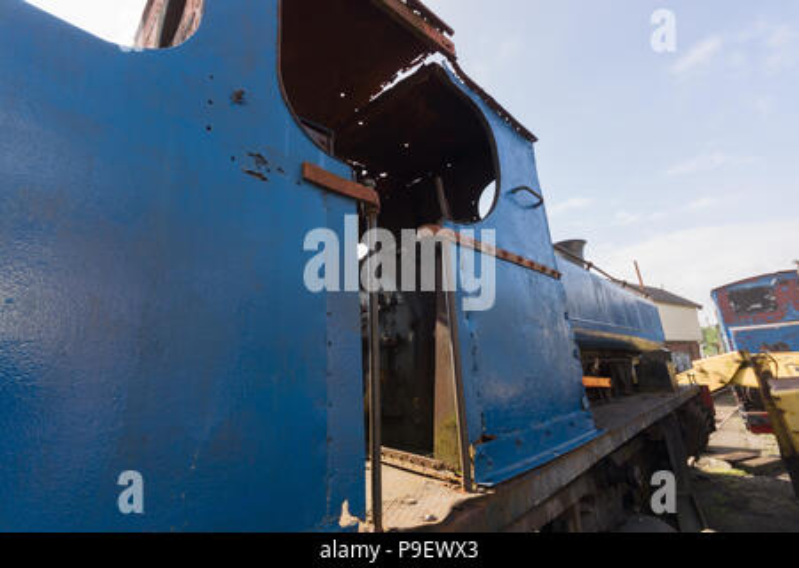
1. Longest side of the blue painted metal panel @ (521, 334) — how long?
6.1 feet
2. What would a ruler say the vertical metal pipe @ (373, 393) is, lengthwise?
3.2 feet
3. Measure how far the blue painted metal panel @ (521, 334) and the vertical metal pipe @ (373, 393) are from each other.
3.3 feet
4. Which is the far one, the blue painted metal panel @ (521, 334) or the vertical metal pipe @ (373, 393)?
The blue painted metal panel
